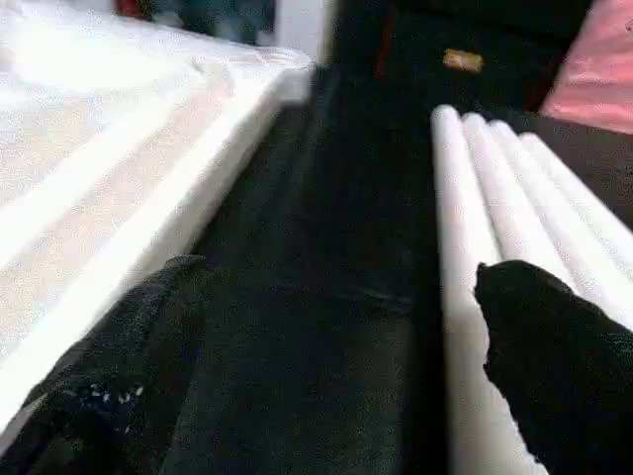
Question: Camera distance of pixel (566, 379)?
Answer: approximately 0.068 m

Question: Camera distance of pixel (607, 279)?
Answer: approximately 0.268 m

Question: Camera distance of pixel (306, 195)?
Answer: approximately 0.342 m

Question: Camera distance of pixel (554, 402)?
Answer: approximately 0.070 m

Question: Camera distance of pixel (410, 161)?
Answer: approximately 0.418 m

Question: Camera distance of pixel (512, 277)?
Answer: approximately 0.086 m

